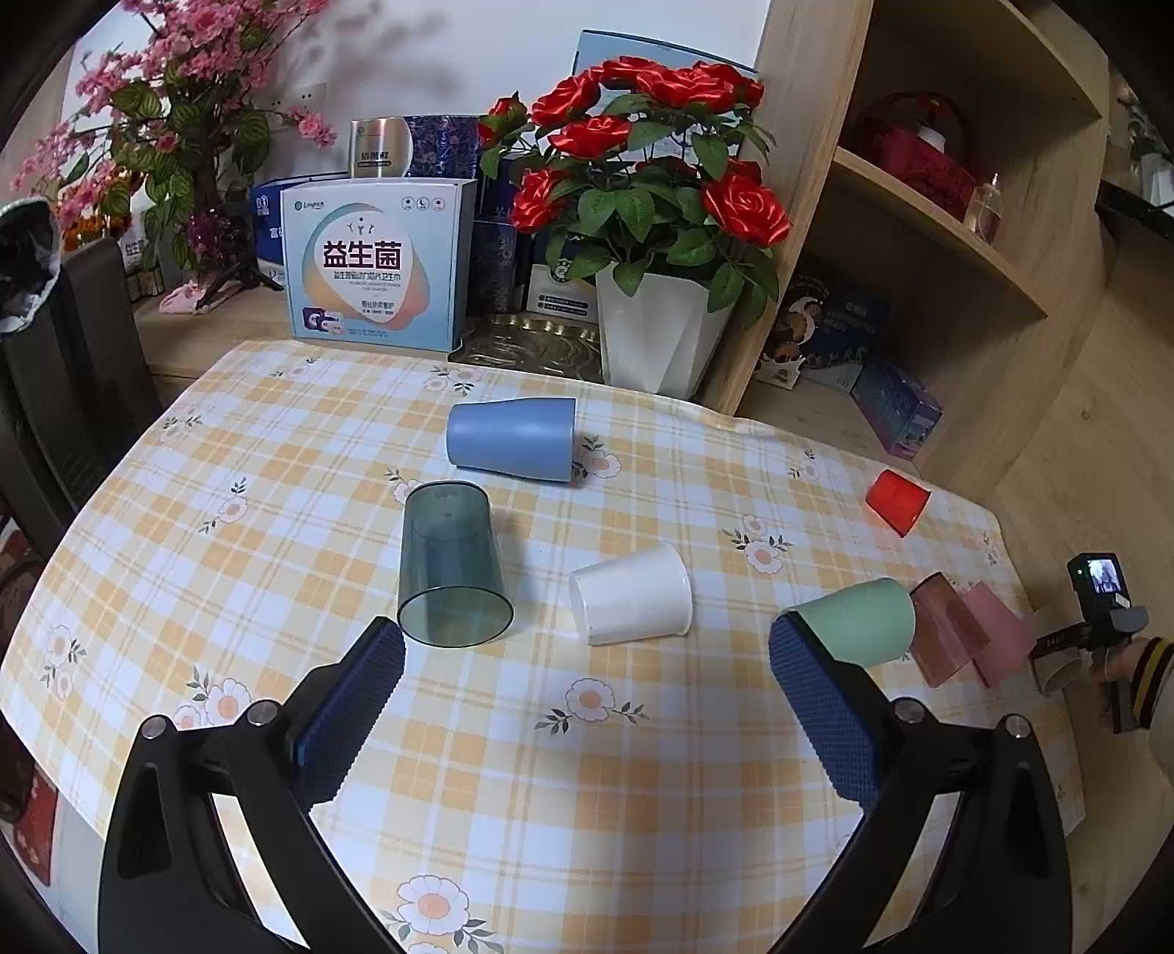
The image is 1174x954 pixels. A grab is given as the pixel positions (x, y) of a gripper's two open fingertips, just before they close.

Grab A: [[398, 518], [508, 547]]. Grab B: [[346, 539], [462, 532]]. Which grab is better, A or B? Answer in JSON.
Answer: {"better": "A", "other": "finger_hits_object"}

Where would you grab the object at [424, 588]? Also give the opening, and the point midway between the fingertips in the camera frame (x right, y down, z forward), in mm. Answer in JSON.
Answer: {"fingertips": [[387, 559], [513, 557]], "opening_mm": 83, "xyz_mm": [-87, 46, 281]}

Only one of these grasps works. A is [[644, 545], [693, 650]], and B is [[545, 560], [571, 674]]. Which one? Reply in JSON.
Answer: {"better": "A", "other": "slips"}

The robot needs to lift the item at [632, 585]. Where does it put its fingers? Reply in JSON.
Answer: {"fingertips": [[616, 544], [644, 658]]}

